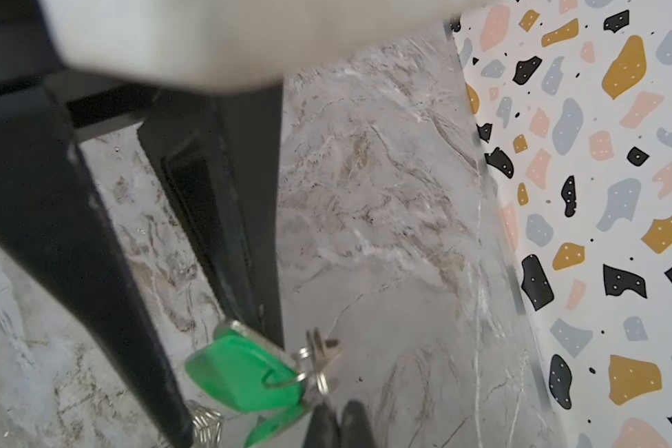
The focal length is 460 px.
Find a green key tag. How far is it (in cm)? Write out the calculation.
Position in the image: (241, 369)
Endpoints: (206, 346), (294, 405)
Size in pixels = sqrt((294 - 206)**2 + (405 - 346)**2) = 106 px
Real size ~ 2.4 cm
Distance = focal length * real size / size in pixels = 460 * 2.4 / 106 = 10.4 cm
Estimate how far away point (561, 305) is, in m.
0.518
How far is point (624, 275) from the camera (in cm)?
46.8
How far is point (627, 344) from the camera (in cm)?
45.4
